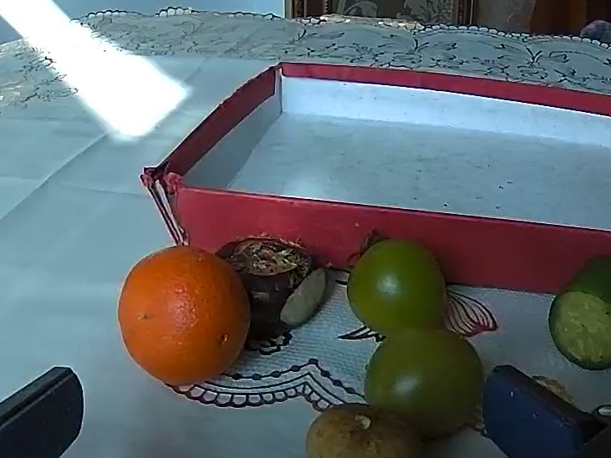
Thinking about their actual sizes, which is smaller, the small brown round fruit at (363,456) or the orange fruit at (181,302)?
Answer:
The small brown round fruit
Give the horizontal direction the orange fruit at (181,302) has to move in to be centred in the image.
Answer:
Right
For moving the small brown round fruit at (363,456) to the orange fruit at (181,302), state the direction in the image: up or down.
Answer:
Up
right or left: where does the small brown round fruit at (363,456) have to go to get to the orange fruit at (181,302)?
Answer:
Left
